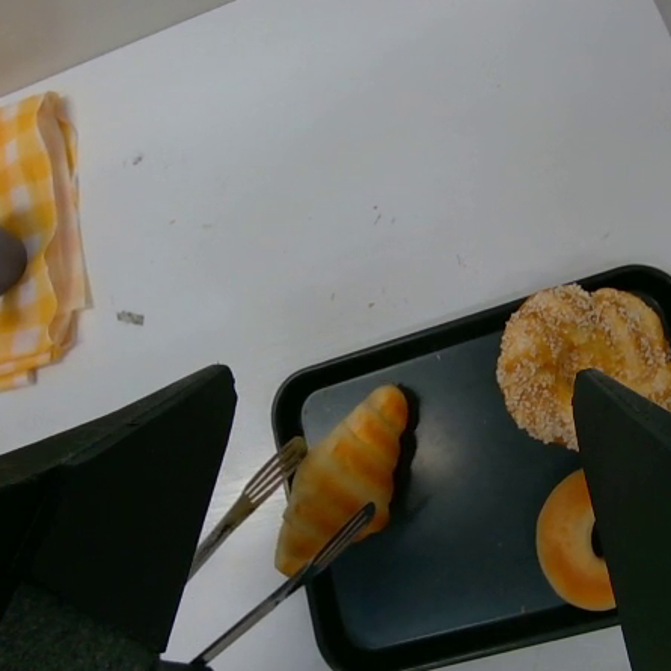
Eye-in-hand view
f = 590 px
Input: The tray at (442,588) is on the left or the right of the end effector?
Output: Right
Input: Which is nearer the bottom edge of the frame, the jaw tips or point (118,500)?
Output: Point (118,500)
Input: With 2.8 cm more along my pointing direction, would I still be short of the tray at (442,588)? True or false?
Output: True
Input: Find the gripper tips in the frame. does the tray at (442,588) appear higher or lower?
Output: Lower
